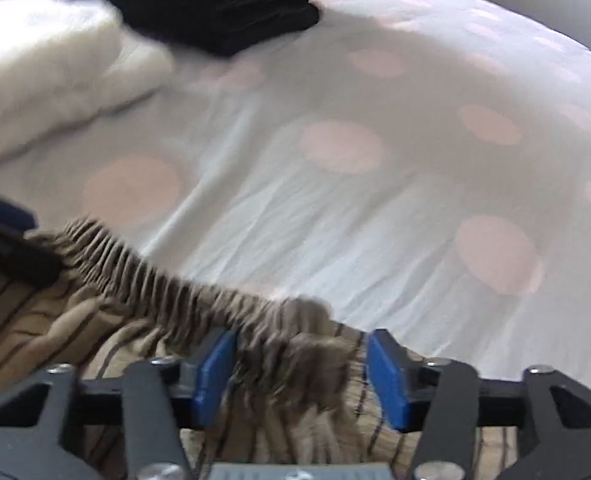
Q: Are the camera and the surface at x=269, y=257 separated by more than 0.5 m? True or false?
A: False
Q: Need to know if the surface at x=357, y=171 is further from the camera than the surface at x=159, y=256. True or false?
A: True
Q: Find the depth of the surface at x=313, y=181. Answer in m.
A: 0.332 m
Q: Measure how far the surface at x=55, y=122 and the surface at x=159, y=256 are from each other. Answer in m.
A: 0.167 m
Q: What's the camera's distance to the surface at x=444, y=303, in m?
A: 0.264 m
